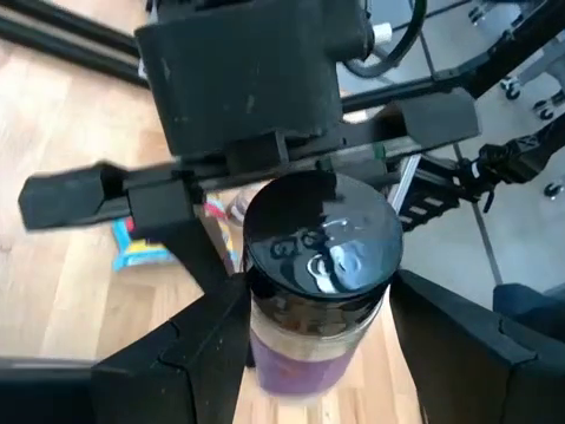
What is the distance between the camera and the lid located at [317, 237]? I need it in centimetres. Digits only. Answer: 10.0
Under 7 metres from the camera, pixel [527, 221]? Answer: Yes.
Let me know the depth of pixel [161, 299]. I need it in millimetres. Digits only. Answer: 412
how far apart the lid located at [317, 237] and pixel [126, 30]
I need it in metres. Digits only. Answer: 0.582
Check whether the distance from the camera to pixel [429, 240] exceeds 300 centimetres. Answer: No.
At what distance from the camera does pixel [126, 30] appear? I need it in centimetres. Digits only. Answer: 55.7
